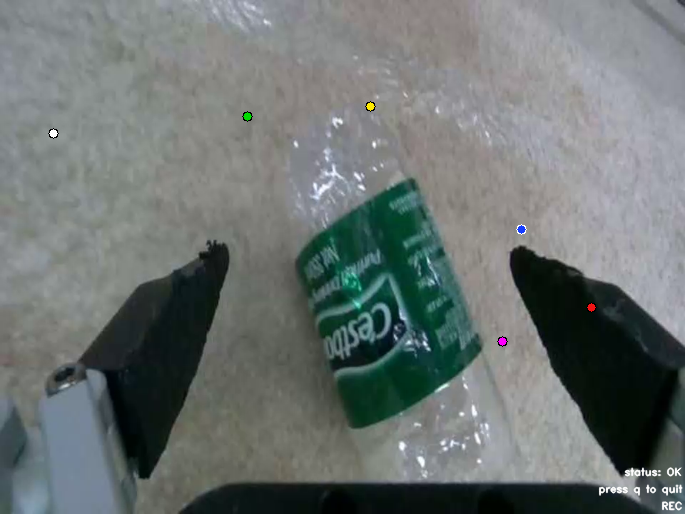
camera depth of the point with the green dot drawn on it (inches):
7
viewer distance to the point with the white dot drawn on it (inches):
6
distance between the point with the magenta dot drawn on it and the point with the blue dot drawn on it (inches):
3
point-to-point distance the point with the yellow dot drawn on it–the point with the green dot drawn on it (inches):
3
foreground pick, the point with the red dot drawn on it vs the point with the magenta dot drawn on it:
point with the red dot drawn on it
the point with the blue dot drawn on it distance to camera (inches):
10
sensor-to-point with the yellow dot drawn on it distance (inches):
9
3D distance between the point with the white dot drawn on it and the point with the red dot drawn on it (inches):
8
